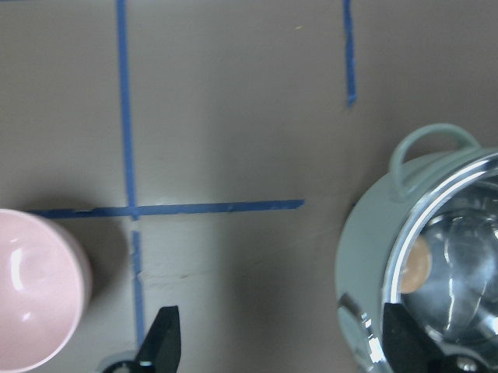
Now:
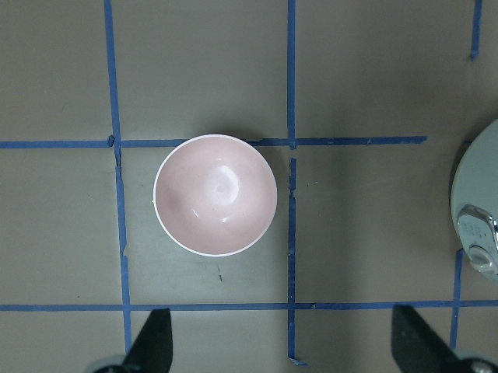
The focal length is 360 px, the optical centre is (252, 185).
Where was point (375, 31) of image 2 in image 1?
[229, 75]
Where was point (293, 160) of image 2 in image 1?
[136, 234]
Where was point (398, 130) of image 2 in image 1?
[266, 192]
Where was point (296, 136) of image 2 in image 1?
[138, 204]
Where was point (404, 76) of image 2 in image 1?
[268, 127]
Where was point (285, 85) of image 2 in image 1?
[122, 141]
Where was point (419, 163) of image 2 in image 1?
[297, 233]
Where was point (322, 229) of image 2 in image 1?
hidden
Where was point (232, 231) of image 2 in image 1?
[48, 334]
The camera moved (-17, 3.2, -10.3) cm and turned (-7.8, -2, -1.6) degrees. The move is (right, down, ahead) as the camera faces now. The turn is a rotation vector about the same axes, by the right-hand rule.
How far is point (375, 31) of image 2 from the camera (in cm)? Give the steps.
Match in image 1: (229, 75)
Lens distortion: small
With the camera's turn undone = (229, 75) rotated by (7.8, 2, 1.6) degrees = (245, 18)
Parallax in x = 245 − 375 = -130 px
Pixels from centre = 245 − 252 = -7 px
Depth = (focal length × move right − pixels from centre × move ahead) / parallax = (360 × (-17) − (-7) × (-10.3)) / (-130) = (-6120 − 72.1) / (-130) = -6192.1 / (-130) = 47.6 cm
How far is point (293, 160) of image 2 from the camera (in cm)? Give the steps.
Match in image 1: (136, 234)
Lens distortion: small
With the camera's turn undone = (136, 234) rotated by (7.8, 2, 1.6) degrees = (150, 181)
Parallax in x = 150 − 293 = -143 px
Pixels from centre = 150 − 252 = -102 px
Depth = (focal length × move right − pixels from centre × move ahead) / parallax = (360 × (-17) − (-102) × (-10.3)) / (-143) = (-6120 − 1050.6) / (-143) = -7170.6 / (-143) = 50.1 cm
